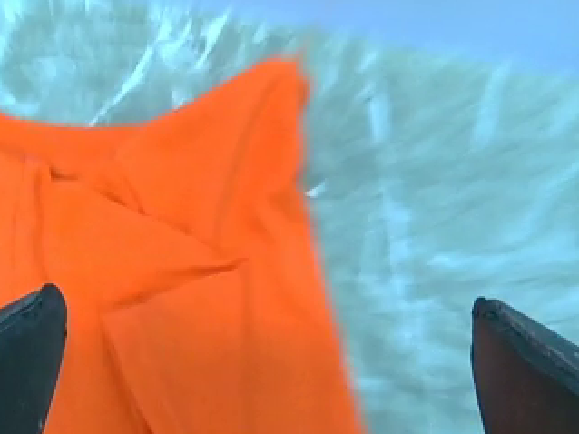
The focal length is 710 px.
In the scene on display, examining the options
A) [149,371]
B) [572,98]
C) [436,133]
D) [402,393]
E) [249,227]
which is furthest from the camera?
[572,98]

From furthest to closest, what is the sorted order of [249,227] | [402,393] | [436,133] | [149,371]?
[436,133] > [402,393] > [249,227] > [149,371]

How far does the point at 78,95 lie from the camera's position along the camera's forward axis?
0.345m

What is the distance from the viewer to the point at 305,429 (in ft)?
1.169

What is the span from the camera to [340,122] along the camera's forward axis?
0.391 meters

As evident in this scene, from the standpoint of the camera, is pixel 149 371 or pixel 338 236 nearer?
pixel 149 371

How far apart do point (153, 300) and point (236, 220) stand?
0.057m

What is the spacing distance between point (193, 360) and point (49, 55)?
0.162m

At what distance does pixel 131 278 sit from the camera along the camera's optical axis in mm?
333

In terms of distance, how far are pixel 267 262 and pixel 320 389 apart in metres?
0.071

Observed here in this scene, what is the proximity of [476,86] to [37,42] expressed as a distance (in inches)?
9.77

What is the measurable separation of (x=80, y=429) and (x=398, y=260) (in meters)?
0.185

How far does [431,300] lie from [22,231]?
0.216m

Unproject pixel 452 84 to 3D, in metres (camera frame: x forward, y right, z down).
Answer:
(0.420, 0.096, -0.078)

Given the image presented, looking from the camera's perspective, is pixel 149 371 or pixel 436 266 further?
pixel 436 266

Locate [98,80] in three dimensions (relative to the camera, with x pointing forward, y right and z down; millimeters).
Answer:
(349, -93, -67)

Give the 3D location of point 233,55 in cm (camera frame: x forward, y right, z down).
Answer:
(37.5, -3.0, -8.5)

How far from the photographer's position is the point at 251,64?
377mm

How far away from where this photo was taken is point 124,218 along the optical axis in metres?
0.335

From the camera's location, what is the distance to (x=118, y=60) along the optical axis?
13.92 inches

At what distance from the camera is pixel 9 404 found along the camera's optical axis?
0.398ft

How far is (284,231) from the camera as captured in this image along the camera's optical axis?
0.363 meters

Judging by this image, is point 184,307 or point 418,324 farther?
point 418,324
